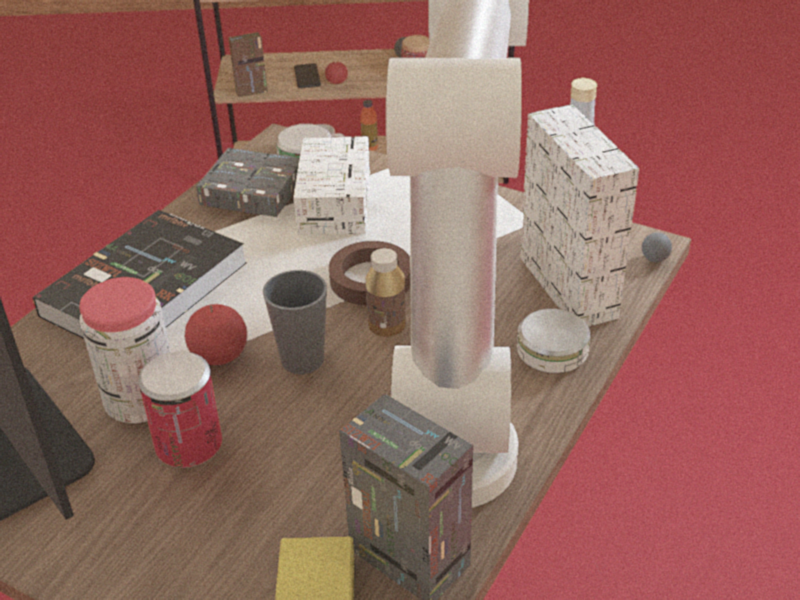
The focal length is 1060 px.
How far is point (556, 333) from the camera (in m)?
1.25
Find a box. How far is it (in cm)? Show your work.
Pixel: (408, 496)
Edges: (345, 496), (471, 496)
Apparent size = 471 − 345 = 126 px
True size ≈ 12.1 cm
Distance = focal length × true size / apparent size = 1060 × 12.1 / 126 = 101.8 cm
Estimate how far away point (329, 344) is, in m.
1.30
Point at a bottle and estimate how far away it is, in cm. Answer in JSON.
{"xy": [385, 295], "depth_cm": 127.1}
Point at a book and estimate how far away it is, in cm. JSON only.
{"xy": [154, 259], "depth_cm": 139.3}
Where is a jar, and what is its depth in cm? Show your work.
Pixel: (122, 341)
Edges: (111, 279), (146, 420)
Apparent size = √((146 − 111)² + (420 − 279)²) = 145 px
True size ≈ 16.5 cm
Distance = focal length × true size / apparent size = 1060 × 16.5 / 145 = 120.6 cm
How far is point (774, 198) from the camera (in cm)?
313.9
